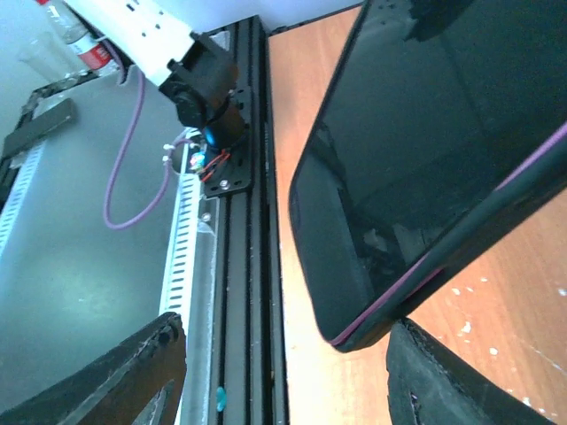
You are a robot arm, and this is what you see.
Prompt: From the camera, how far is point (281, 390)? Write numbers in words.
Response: Thirty-four centimetres

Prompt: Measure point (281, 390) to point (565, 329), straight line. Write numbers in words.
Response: Twenty-five centimetres

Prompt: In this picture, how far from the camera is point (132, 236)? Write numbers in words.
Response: Forty-nine centimetres

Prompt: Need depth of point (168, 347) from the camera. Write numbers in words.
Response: Eight centimetres

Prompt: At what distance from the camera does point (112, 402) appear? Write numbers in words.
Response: Six centimetres

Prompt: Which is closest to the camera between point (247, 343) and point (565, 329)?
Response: Point (565, 329)

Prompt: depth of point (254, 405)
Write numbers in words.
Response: Thirty-three centimetres

